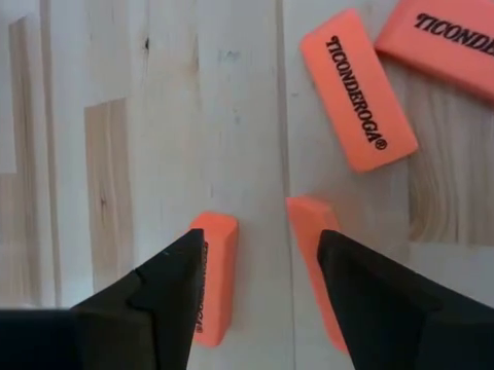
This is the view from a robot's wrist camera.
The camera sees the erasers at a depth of 11.3 cm.
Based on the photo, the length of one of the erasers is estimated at 5.5 cm.
